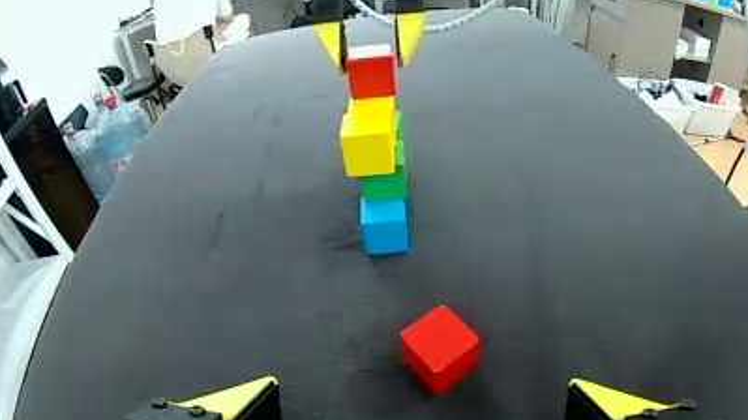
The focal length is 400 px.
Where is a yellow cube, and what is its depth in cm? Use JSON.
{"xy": [368, 124], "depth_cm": 23.1}
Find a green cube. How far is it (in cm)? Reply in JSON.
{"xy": [388, 186], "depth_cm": 26.4}
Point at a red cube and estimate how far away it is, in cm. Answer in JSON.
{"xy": [372, 62], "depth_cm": 24.1}
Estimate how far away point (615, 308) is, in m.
0.235
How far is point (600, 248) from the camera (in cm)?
27.3
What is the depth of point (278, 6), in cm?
241.4
